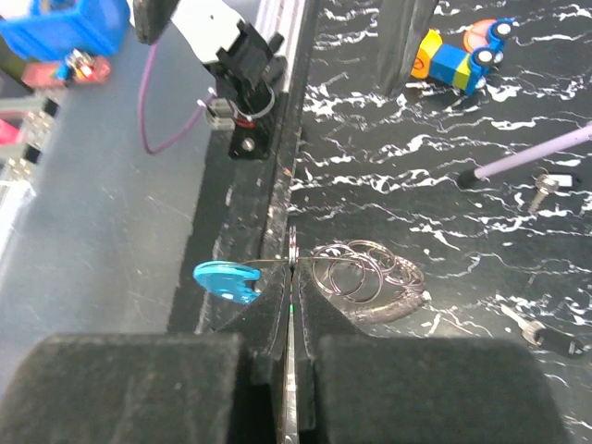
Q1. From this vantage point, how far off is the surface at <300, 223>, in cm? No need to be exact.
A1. roughly 52cm

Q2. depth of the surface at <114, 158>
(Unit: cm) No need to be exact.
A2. roughly 66cm

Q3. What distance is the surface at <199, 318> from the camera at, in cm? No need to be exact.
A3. roughly 52cm

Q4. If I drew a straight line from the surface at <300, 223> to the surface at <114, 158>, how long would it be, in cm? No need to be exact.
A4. roughly 39cm

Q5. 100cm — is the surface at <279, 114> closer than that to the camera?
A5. yes

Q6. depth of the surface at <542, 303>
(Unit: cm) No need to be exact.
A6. roughly 41cm

